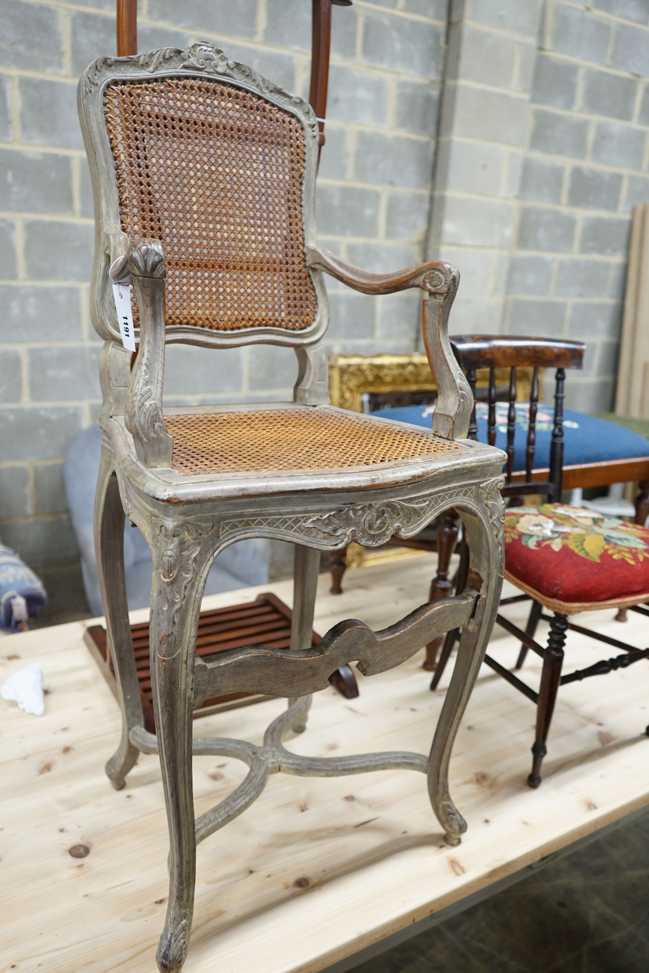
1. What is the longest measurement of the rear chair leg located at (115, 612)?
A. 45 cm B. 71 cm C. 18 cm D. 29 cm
A. 45 cm
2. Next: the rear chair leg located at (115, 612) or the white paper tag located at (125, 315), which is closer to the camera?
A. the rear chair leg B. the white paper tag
B. the white paper tag
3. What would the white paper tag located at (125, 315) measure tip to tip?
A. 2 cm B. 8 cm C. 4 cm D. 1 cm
B. 8 cm
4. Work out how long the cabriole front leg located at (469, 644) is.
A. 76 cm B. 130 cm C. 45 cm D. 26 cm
C. 45 cm
